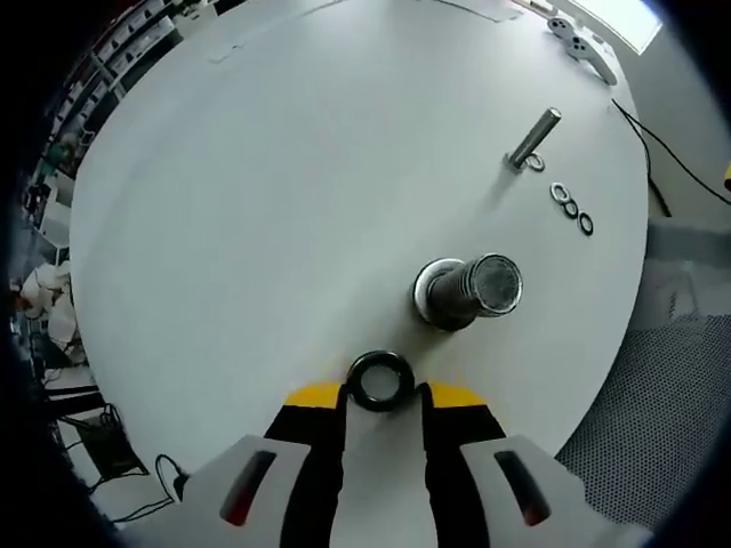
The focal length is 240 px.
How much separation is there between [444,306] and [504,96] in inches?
8.15

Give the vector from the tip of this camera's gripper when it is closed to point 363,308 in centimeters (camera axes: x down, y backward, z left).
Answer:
(-3.4, -0.4, 0.6)

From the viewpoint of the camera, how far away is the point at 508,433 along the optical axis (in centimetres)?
11.7

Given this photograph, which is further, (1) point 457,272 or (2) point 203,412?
(2) point 203,412

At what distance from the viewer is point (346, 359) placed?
125 mm

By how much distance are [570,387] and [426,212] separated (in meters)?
0.16

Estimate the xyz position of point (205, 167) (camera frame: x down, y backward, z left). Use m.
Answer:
(-0.091, -0.145, 0.145)

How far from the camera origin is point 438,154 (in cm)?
14.2

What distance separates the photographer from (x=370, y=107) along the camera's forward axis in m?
0.15

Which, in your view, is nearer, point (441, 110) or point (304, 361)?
point (304, 361)

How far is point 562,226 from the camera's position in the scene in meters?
0.14

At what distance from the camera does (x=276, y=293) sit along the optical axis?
0.427ft

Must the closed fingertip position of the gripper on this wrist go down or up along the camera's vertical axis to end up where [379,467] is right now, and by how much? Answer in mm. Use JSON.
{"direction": "down", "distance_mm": 66}

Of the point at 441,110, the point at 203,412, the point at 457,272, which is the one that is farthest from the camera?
the point at 441,110

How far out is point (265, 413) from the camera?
0.12 metres

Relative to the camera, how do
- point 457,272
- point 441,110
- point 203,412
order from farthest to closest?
point 441,110, point 203,412, point 457,272

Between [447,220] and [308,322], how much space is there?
98 mm

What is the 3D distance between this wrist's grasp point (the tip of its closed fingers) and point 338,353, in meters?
0.02

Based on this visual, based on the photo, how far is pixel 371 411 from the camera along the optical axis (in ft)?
0.39

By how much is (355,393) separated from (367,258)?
0.07 metres

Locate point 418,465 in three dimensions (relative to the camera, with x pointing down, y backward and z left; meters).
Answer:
(0.116, -0.115, -0.023)

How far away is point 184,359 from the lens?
12.4 cm

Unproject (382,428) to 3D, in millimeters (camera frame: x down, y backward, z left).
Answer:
(86, -119, -1)

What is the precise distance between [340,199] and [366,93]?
103 millimetres

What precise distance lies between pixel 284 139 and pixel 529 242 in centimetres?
18.3

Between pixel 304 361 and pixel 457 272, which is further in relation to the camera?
pixel 304 361

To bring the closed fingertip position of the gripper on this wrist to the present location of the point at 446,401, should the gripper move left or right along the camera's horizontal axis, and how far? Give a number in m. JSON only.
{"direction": "right", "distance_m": 0.028}
